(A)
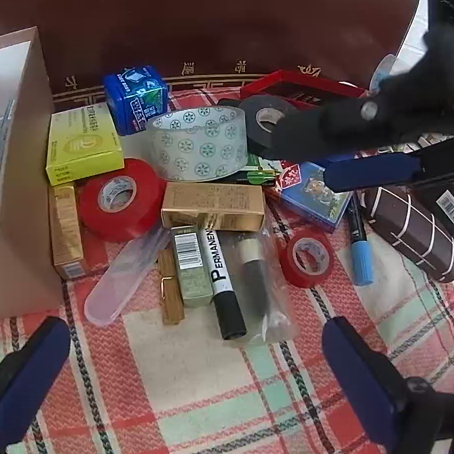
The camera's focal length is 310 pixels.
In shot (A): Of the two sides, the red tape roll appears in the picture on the left.
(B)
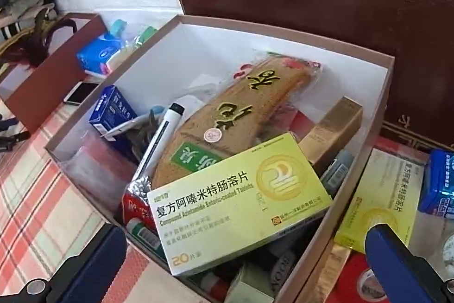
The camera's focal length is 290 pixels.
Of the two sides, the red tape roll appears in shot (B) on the right.
